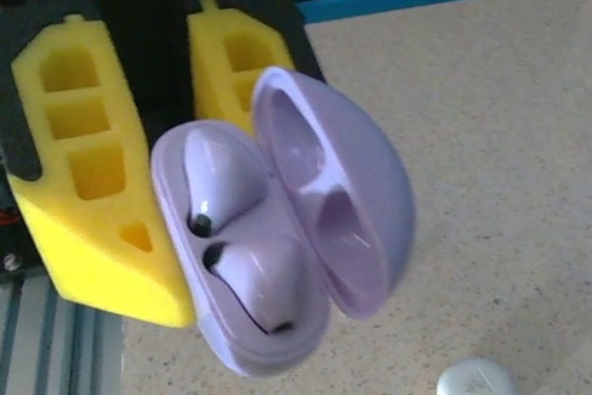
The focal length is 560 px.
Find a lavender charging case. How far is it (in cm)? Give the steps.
Pixel: (336, 182)
Endpoints: (186, 276), (393, 148)
Size in pixels = sqrt((393 - 186)**2 + (276 - 148)**2) = 243 px
Physical size ~ 4.2 cm
Depth = focal length * physical size / size in pixels = 560 * 4.2 / 243 = 9.7 cm
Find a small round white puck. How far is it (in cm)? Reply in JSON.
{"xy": [476, 394], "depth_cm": 35.3}
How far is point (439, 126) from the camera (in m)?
0.558
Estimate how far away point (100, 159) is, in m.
0.106
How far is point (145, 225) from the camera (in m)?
0.103
